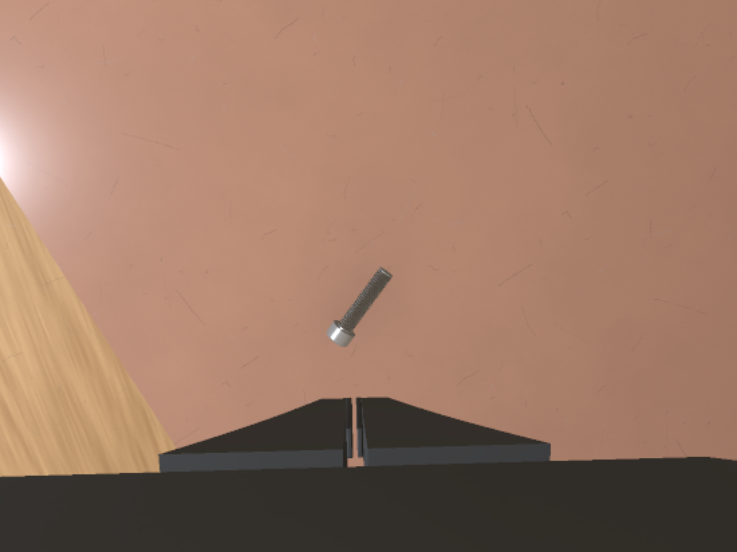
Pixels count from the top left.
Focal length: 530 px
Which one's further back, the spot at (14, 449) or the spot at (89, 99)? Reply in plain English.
Depth comparison of the spot at (14, 449) and the spot at (89, 99): the farther is the spot at (14, 449).
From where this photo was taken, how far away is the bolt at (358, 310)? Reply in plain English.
Seen from the camera, the bolt at (358, 310) lies at a depth of 251 millimeters.
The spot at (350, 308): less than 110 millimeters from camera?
no
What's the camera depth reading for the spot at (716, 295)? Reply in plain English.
Relative to the camera, the spot at (716, 295) sits at a depth of 260 millimeters.
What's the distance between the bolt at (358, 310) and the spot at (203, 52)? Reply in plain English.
Straight-line distance, the bolt at (358, 310) to the spot at (203, 52): 135 millimeters.
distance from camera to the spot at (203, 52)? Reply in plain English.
The depth of the spot at (203, 52) is 233 millimeters.
